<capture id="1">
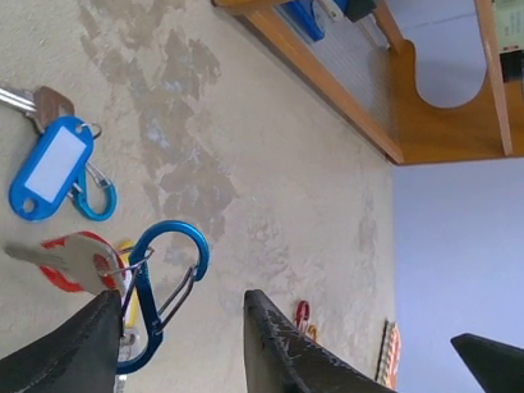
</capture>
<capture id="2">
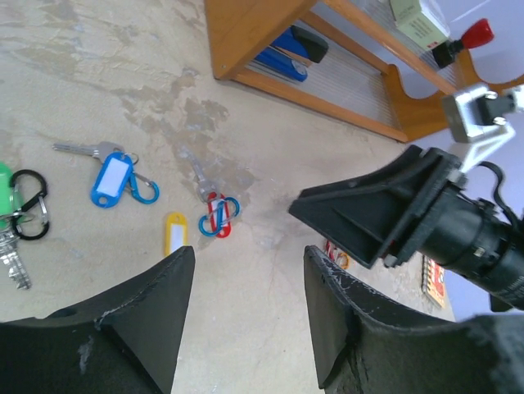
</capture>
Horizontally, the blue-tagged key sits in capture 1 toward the left.
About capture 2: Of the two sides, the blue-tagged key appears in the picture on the left.
